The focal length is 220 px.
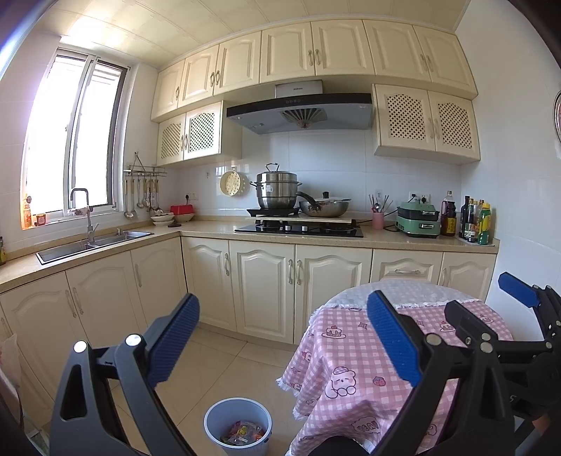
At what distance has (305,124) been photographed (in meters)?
1.359

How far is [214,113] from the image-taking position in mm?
1449

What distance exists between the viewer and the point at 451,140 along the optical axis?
0.971 m

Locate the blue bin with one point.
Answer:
(214, 418)

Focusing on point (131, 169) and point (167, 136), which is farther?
point (167, 136)

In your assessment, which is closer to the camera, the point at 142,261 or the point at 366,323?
the point at 366,323

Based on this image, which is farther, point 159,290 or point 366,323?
point 159,290

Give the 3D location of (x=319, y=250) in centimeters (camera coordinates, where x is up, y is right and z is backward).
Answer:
(-7.8, 19.4, -111.3)

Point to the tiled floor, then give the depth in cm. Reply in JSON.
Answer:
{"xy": [210, 354], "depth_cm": 124.8}

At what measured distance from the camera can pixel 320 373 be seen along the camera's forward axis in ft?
1.306

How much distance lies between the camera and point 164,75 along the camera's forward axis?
1.418 m

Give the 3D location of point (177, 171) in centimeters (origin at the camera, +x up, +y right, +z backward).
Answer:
(65.8, -108.0, -197.9)

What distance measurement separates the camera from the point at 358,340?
1.358 ft

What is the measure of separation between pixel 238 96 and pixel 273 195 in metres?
0.823

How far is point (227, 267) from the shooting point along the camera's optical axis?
1.315m

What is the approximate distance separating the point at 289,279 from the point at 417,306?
764 mm

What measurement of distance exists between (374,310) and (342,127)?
5.399ft

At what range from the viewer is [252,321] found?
1339 mm

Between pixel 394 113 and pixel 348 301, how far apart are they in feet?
3.892
